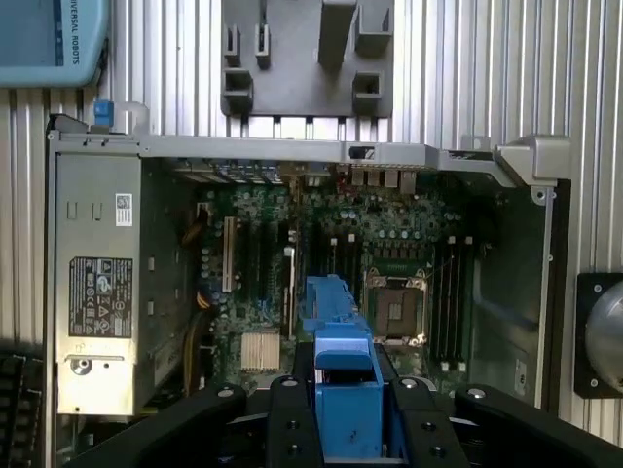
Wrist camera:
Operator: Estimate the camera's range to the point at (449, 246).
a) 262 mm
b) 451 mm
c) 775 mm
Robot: b
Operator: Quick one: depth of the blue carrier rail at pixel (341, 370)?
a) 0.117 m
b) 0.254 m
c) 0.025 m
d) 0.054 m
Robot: a
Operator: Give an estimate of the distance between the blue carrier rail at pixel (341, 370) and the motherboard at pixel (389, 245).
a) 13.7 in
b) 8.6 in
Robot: a
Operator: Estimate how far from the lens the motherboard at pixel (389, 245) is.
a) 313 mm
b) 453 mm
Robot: b
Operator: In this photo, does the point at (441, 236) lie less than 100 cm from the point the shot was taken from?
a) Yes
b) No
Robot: a
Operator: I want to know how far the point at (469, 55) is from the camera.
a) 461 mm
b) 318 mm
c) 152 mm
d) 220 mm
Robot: a
